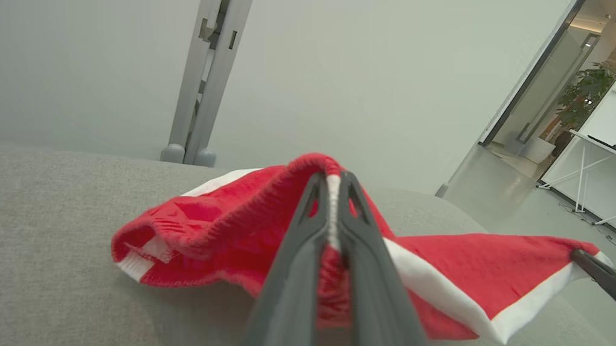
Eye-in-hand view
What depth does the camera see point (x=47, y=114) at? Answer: Approximately 509 mm
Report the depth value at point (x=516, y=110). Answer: Approximately 3826 mm
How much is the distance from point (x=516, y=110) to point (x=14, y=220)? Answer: Approximately 4850 mm
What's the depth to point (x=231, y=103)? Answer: Approximately 631 mm
